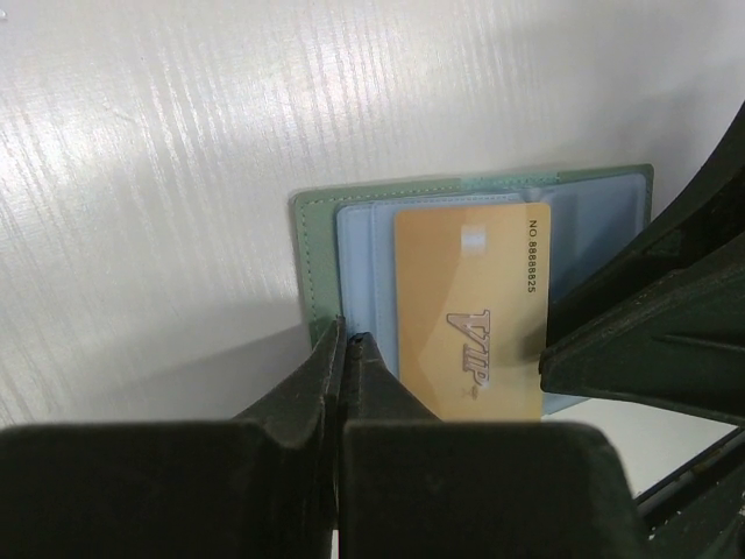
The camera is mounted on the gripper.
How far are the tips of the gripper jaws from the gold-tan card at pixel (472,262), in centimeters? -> 4.6 centimeters
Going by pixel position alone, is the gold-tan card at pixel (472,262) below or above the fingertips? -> above
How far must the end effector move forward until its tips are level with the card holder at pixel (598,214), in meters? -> 0.054 meters
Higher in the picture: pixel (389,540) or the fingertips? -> the fingertips
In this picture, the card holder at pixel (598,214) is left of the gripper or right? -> right
